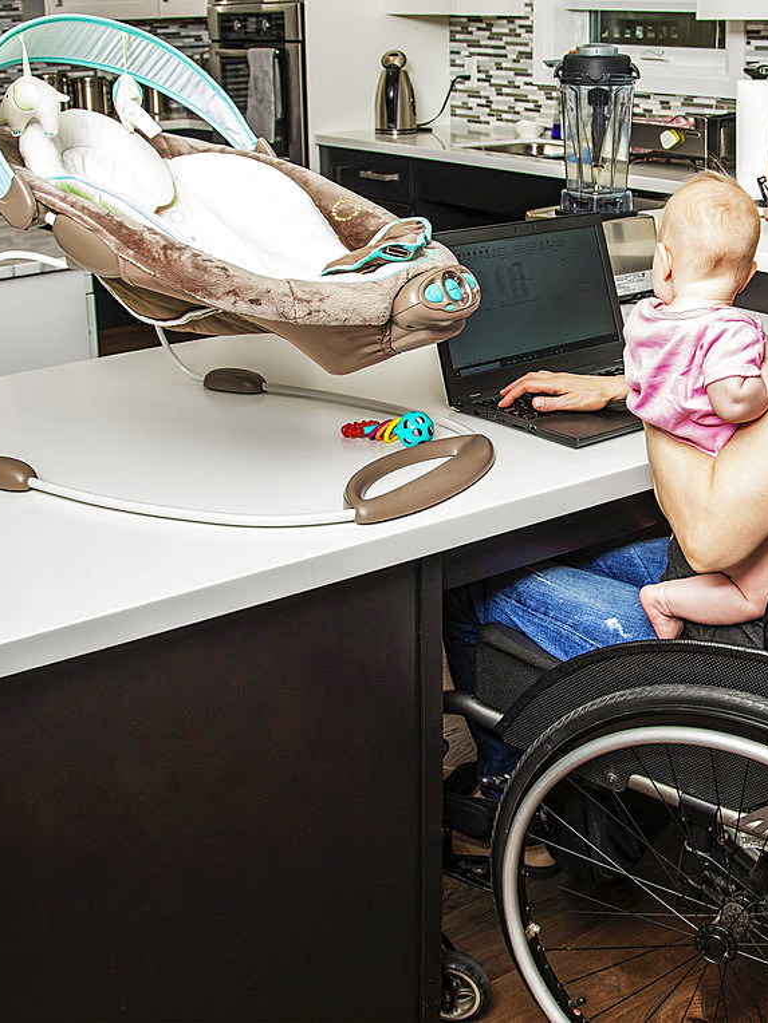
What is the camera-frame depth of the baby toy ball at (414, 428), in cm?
175.2
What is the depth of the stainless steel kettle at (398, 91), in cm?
471.9
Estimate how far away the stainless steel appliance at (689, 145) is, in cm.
384.2
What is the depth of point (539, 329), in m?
1.96
